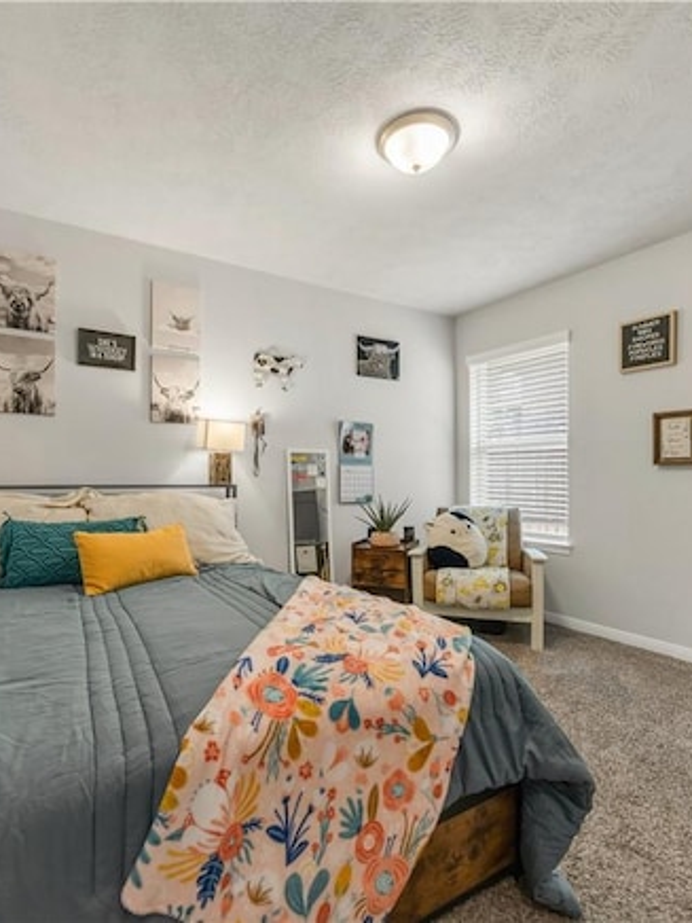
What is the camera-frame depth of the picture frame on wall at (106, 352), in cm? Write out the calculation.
Edges: (76, 346), (136, 353)
True size across the view ≈ 35.7 cm
Size in the image = √((136 − 76)² + (353 − 346)²) = 60 px
Focal length ≈ 500 px
Depth = focal length × true size ÷ size in the image = 500 × 35.7 ÷ 60 = 297.5 cm
